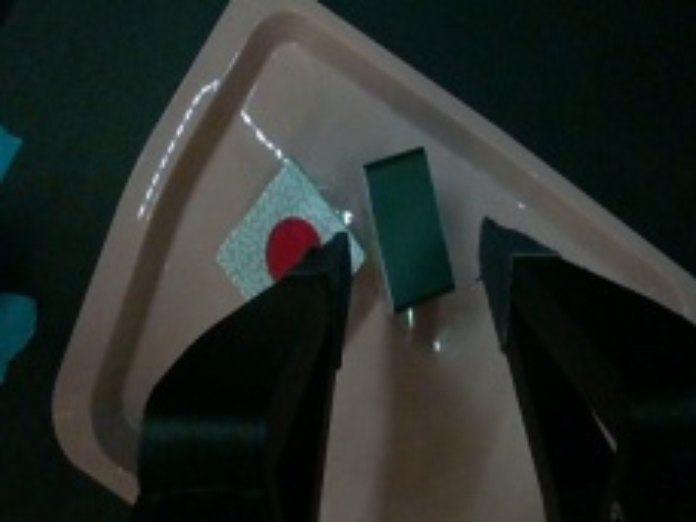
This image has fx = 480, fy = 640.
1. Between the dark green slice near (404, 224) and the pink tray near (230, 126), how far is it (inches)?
Around 3 in.
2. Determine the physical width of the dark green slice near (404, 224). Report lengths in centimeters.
Around 2 cm across.
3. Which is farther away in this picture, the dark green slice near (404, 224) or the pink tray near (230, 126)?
The pink tray lies farther out.
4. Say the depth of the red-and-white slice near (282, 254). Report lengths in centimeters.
That's 16 cm.
